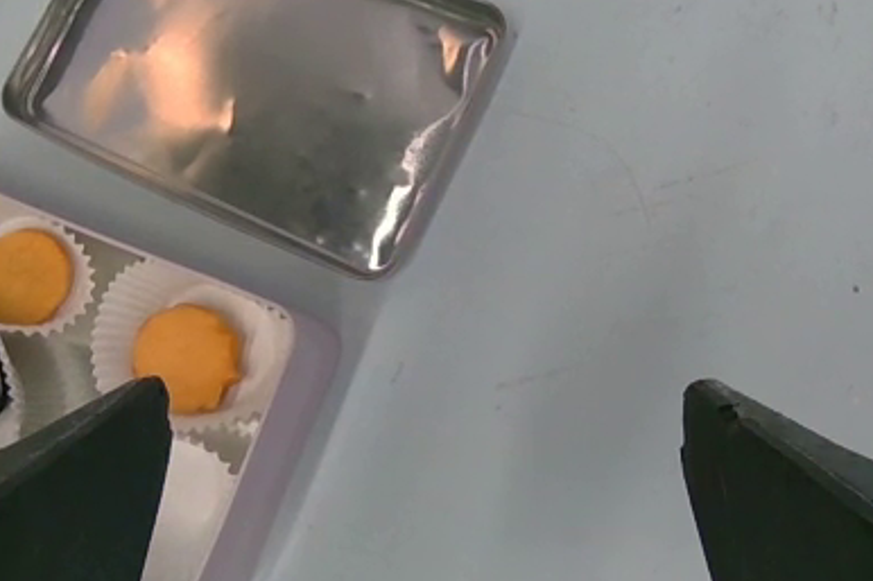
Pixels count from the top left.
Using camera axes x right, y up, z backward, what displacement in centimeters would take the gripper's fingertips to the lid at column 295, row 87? [-5.3, 10.2, -21.0]
